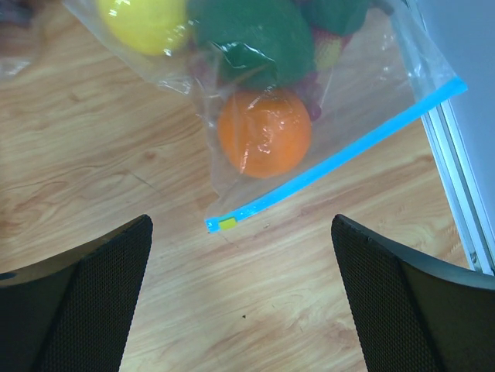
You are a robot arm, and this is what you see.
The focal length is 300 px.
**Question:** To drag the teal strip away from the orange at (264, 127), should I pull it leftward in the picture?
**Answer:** no

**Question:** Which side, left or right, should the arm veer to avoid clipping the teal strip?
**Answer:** left

